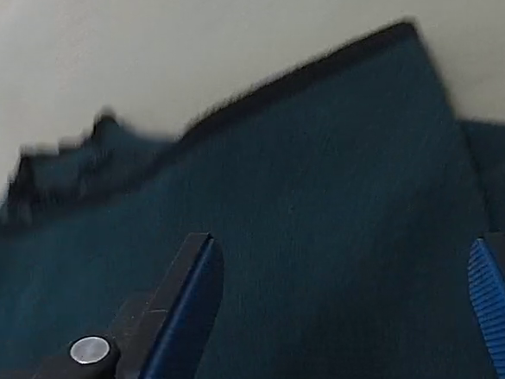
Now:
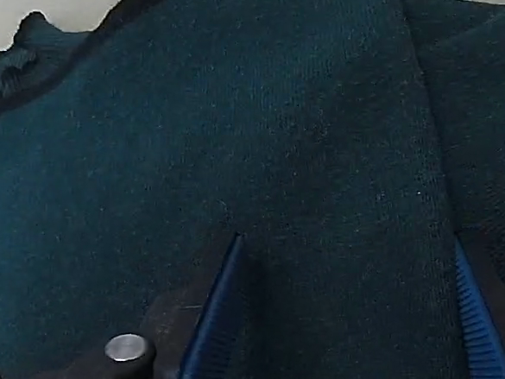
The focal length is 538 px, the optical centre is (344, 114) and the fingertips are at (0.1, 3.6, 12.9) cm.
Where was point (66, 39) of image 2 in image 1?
[142, 145]
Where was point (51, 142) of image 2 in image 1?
[135, 241]
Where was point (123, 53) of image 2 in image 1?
[201, 165]
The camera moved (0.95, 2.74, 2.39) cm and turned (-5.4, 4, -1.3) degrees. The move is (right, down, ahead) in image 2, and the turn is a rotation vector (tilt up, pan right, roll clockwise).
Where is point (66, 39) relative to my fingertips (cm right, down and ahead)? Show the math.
In image 1: (142, 145)
Lens distortion: too large to triangulate
Depth by eye ≈ 23.9 cm
Right of the camera ≈ -13.7 cm
Down from the camera ≈ -3.7 cm
From the fingertips = (right, down, depth) - fingertips = (-13.7, -3.7, 23.9) - (0.1, 3.6, 12.9) = (-13.8, -7.3, 11.0) cm
Is that point where the fingertips would close? no
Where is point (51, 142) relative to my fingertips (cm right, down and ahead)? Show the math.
In image 1: (135, 241)
Lens distortion: too large to triangulate
Depth by eye ≈ 19.6 cm
Right of the camera ≈ -12.0 cm
Down from the camera ≈ 1.1 cm
From the fingertips = (right, down, depth) - fingertips = (-12.0, 1.1, 19.6) - (0.1, 3.6, 12.9) = (-12.1, -2.5, 6.7) cm
Is that point where the fingertips would close? no
